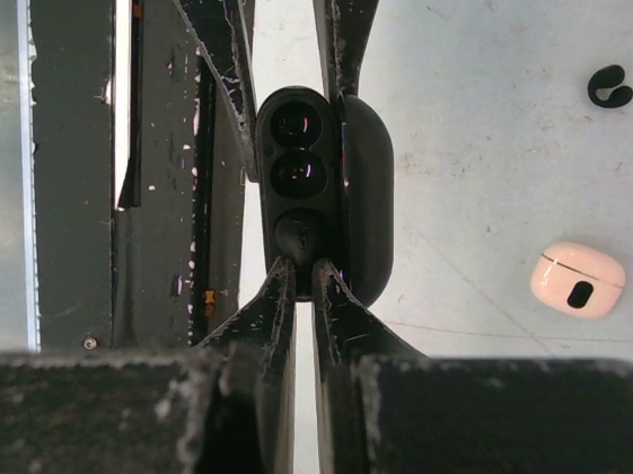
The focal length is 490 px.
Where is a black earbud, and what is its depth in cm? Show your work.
Pixel: (609, 77)
Edges: (589, 97), (622, 83)
Size in the image = sqrt((622 - 589)^2 + (97 - 83)^2) = 36 px
Real size: about 2.2 cm
Depth = focal length * real size / size in the image = 490 * 2.2 / 36 = 29.9 cm
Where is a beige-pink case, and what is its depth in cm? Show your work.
Pixel: (579, 274)
Edges: (537, 264), (618, 297)
Size in the image = sqrt((618 - 537)^2 + (297 - 264)^2) = 87 px
Real size: about 5.2 cm
Depth = focal length * real size / size in the image = 490 * 5.2 / 87 = 29.3 cm
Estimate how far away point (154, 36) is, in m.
0.324
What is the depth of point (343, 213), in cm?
13.7
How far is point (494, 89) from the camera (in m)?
0.310
